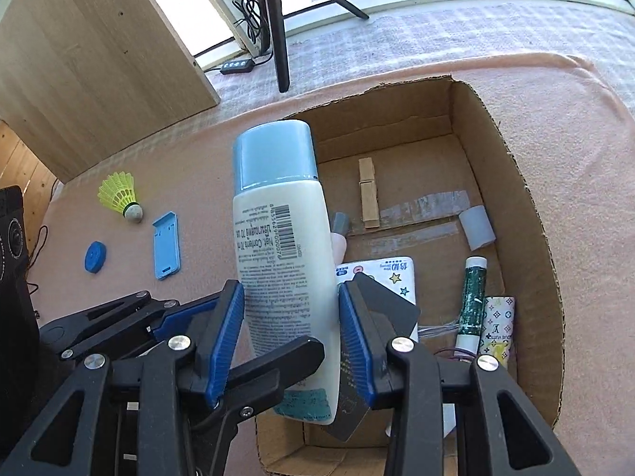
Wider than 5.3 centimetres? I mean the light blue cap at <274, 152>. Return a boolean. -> False
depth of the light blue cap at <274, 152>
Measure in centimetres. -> 12.5 centimetres
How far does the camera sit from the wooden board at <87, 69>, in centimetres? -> 35.6 centimetres
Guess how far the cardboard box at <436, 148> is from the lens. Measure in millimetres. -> 227 millimetres
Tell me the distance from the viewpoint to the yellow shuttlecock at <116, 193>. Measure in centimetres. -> 35.6 centimetres
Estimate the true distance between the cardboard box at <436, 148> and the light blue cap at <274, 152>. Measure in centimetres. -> 17.2 centimetres
